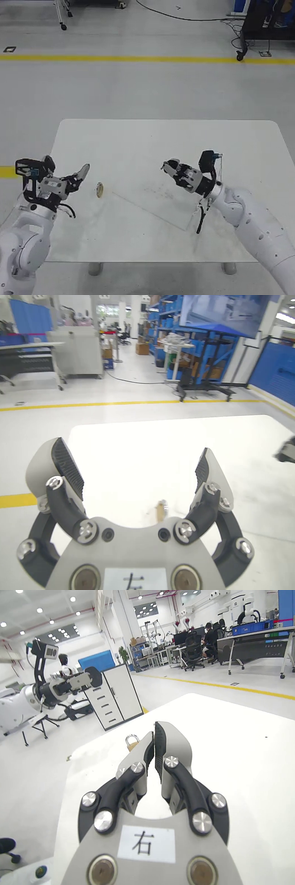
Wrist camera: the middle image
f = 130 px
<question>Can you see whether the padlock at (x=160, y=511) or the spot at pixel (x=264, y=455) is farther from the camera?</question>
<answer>the spot at pixel (x=264, y=455)</answer>
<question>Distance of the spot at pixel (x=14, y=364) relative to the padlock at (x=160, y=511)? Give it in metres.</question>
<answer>3.22 m</answer>
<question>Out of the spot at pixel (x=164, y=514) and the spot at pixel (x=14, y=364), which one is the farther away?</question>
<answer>the spot at pixel (x=14, y=364)</answer>
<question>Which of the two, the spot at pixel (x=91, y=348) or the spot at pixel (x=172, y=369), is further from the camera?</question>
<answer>the spot at pixel (x=172, y=369)</answer>
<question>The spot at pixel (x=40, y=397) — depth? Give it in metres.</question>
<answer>2.03 m</answer>
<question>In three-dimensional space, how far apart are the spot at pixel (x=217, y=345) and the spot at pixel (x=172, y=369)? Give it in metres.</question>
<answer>1.09 m</answer>
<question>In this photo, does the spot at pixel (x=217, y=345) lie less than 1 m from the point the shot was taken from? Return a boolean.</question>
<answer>false</answer>
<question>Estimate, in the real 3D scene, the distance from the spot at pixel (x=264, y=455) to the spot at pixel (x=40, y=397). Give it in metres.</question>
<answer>2.79 m</answer>
